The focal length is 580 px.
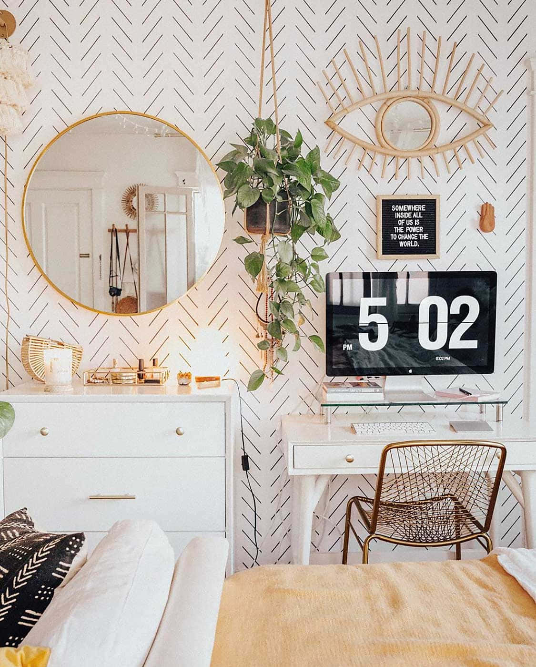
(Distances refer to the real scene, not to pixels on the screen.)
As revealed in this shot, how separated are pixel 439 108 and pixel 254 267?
1.22m

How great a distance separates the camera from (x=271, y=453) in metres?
2.82

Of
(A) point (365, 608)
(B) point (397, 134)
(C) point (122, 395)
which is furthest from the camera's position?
(B) point (397, 134)

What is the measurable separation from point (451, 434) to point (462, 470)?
259 mm

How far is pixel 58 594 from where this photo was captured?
1.06 meters

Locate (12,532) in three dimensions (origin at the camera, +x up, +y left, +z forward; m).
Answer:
(-0.43, 0.55, 1.25)

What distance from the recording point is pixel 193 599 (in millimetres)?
1188

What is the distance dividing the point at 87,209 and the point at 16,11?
3.13 feet

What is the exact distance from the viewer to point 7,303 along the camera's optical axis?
276 cm

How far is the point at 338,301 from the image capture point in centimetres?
273

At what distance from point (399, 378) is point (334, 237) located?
759mm

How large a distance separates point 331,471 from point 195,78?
1863 mm

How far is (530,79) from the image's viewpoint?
2750 mm

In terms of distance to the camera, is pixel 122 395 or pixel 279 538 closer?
pixel 122 395

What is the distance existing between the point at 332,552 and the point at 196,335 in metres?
1.25

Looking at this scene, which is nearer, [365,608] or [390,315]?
[365,608]

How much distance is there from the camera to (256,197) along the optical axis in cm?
231

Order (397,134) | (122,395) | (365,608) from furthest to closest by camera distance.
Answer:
(397,134)
(122,395)
(365,608)

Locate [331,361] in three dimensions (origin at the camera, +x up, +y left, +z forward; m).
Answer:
(-0.13, -0.30, 2.74)

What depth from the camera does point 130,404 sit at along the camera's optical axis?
2.33 m

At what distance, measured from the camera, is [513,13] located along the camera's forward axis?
2740mm

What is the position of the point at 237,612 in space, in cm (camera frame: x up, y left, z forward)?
(-64, 7, 135)

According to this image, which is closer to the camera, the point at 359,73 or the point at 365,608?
the point at 365,608
